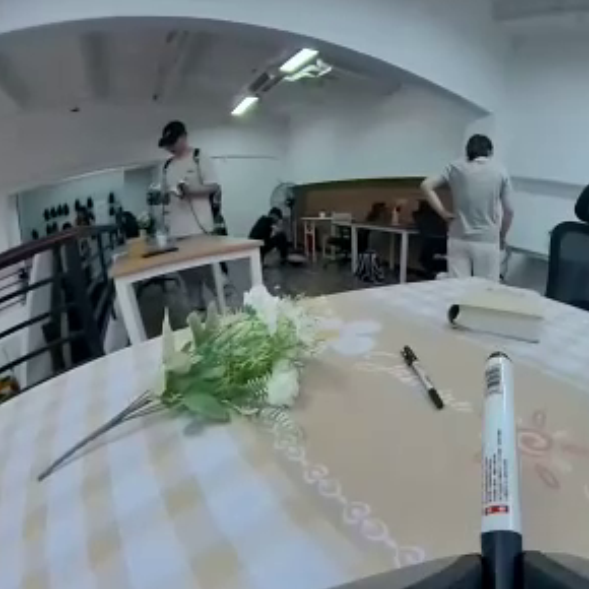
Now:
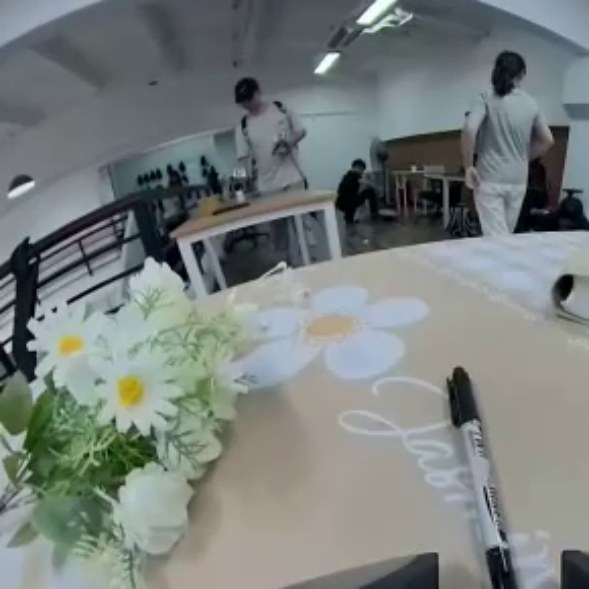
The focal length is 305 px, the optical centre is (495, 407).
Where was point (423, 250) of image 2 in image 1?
[364, 294]
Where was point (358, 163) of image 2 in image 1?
[275, 210]
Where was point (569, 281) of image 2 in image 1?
[456, 308]
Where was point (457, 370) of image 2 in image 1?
[406, 347]
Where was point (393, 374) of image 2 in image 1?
[373, 352]
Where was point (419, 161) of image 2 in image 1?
[327, 208]
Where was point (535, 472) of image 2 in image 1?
[445, 378]
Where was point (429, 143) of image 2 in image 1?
[337, 190]
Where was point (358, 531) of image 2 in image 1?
[378, 395]
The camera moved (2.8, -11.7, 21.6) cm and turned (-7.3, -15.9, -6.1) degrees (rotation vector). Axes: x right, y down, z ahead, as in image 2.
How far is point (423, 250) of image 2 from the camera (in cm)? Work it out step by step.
Match in image 1: (364, 294)
Lens distortion: too large to triangulate
Depth by eye ~ 42.0 cm
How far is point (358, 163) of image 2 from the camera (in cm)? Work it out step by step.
Match in image 1: (275, 210)
Lens distortion: too large to triangulate
Depth by eye ~ 409.2 cm
